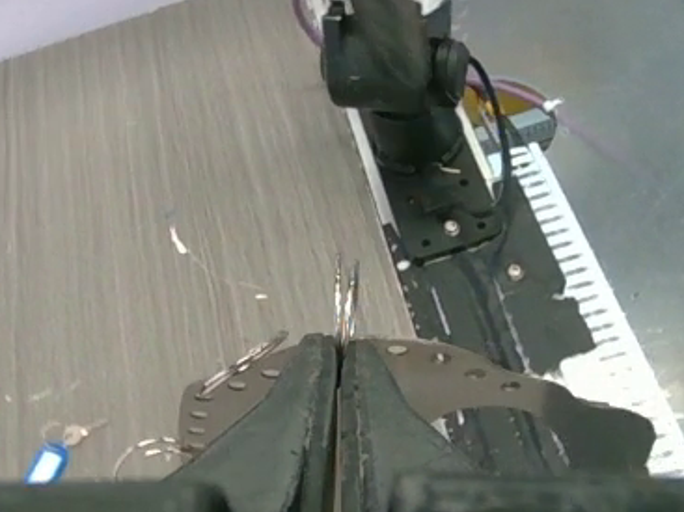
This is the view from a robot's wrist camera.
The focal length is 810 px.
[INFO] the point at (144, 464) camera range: 21 inches
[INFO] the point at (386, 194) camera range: 23 inches
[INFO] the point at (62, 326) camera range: 24 inches
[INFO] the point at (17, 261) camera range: 25 inches
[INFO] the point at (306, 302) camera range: 22 inches
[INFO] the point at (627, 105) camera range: 23 inches
